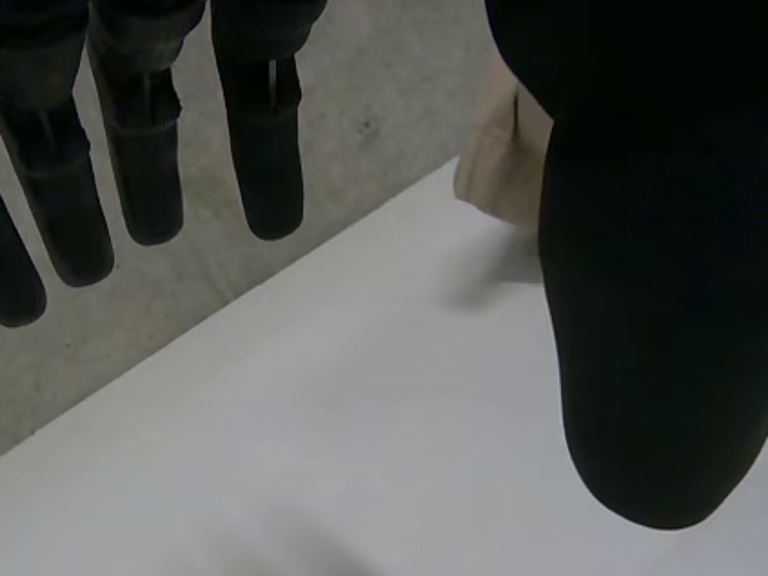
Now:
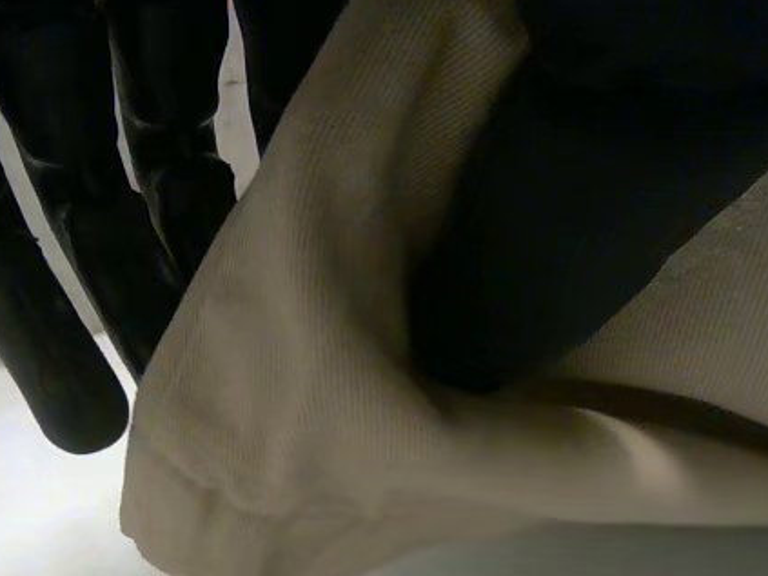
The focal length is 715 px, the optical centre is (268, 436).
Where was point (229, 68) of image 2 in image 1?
hidden
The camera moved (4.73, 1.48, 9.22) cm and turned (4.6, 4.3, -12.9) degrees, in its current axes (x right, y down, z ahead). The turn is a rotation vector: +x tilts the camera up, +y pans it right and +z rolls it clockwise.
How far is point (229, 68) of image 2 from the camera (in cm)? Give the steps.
Match in image 1: hidden, so can't triangulate
Depth ≈ 59.1 cm
